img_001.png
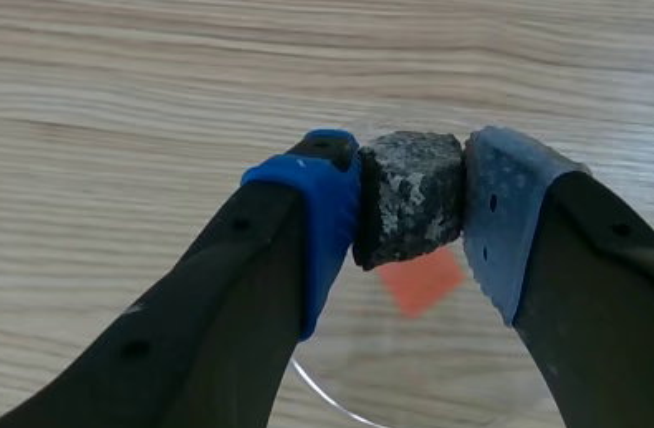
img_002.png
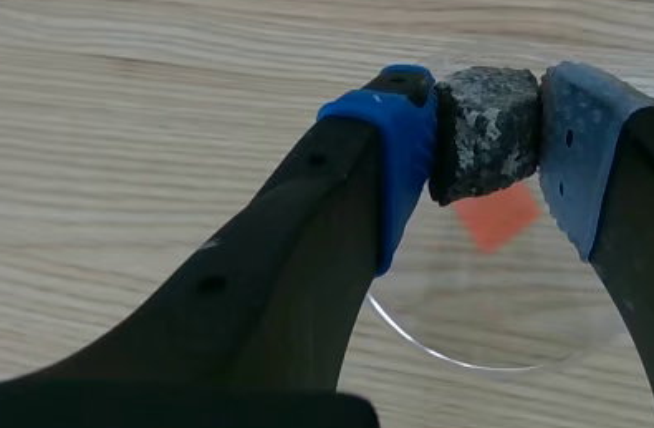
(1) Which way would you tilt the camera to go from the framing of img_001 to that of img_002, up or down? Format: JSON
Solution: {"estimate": "down"}
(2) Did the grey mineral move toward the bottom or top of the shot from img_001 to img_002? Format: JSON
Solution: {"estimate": "top"}
